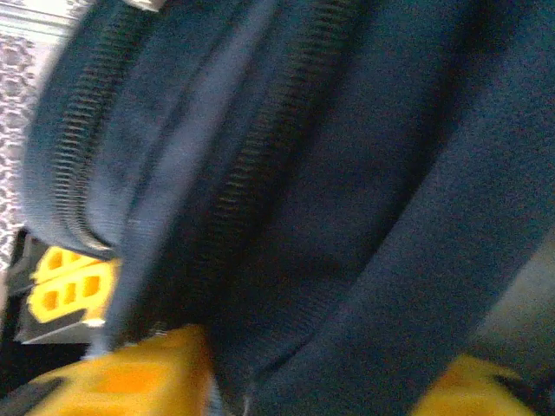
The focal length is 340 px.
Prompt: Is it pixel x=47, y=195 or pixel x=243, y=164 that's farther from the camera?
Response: pixel x=47, y=195

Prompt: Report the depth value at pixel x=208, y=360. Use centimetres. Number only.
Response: 8.6

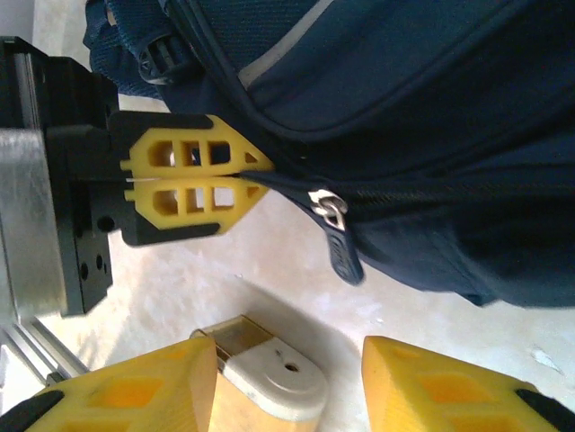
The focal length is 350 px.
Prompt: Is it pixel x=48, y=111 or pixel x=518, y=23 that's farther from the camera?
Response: pixel x=48, y=111

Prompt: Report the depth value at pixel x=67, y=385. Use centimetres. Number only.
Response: 6.6

